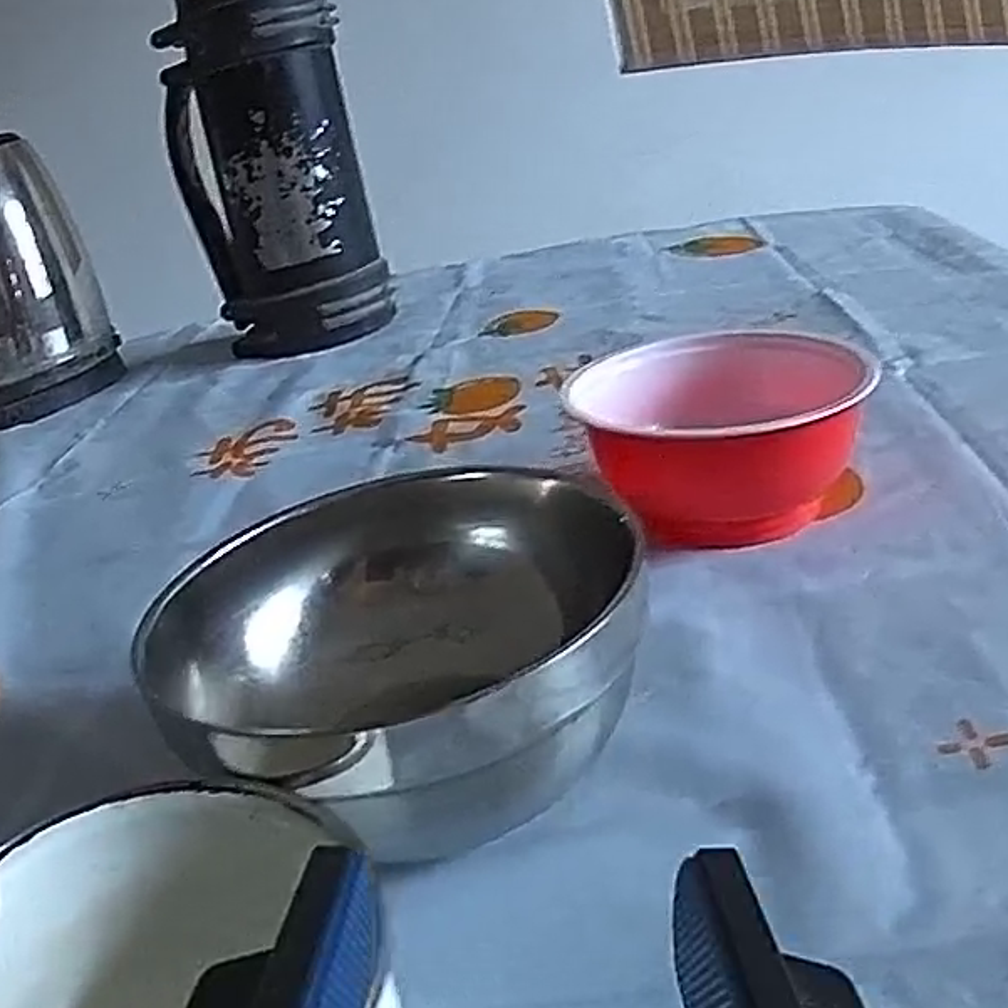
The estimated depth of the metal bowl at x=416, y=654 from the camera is 271 mm.
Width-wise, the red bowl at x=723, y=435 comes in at 89 mm.
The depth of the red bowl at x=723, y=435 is 317 mm.
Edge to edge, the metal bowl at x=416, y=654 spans 114 mm.
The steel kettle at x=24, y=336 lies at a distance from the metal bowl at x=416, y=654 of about 652 mm.
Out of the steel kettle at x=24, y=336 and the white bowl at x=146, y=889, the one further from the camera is the steel kettle.
